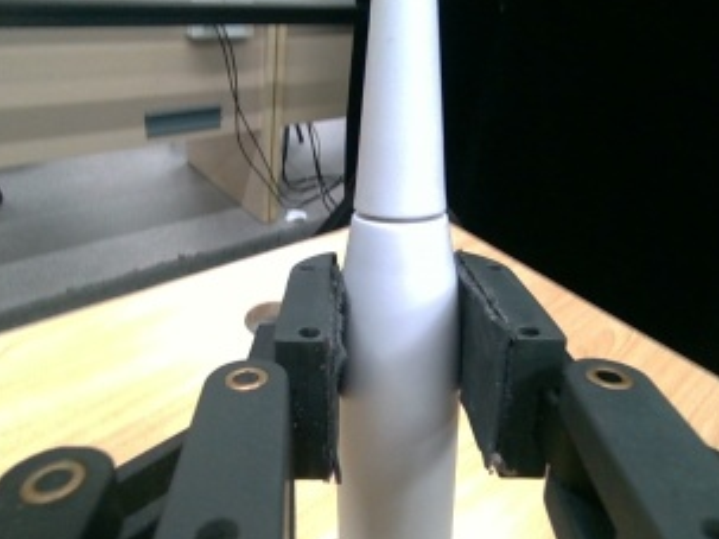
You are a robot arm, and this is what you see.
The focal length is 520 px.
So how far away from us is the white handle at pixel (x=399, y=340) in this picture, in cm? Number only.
8.9
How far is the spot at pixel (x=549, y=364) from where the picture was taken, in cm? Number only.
7.5
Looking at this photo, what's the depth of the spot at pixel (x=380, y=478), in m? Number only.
0.092
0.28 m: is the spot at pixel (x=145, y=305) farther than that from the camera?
yes
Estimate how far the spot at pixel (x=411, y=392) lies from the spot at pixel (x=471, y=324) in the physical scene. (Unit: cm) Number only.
1.6
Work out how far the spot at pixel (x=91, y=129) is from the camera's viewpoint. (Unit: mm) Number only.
1207
